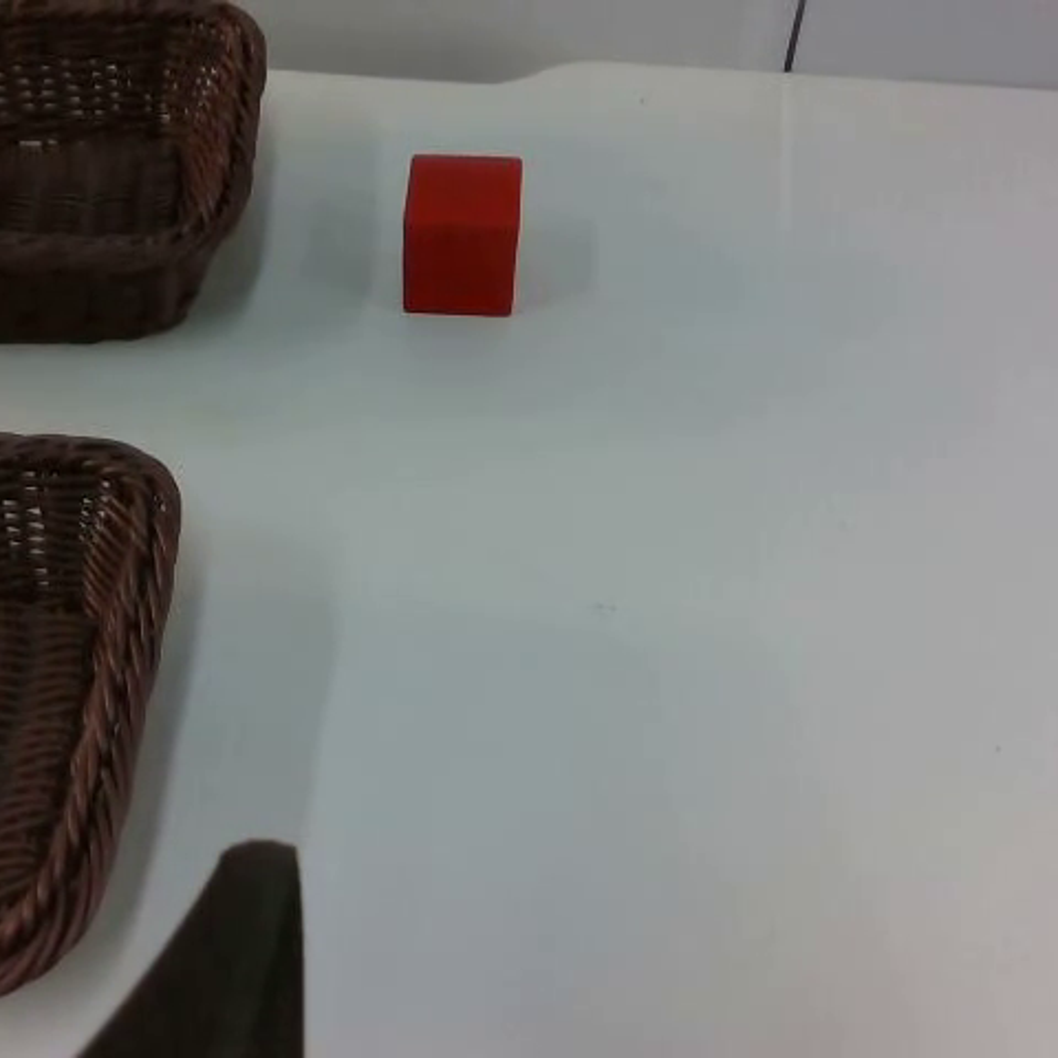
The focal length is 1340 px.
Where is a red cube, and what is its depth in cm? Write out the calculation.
Location: (466, 199)
Endpoints: (457, 314), (465, 158)
Size in the image = sqrt((465 - 457)**2 + (314 - 158)**2) = 156 px
Real size ~ 6.7 cm
Distance from the camera = focal length * real size / size in the image = 1340 * 6.7 / 156 = 57.6 cm
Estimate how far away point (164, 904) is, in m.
0.420
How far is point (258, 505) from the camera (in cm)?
52.9
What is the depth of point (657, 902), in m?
0.415
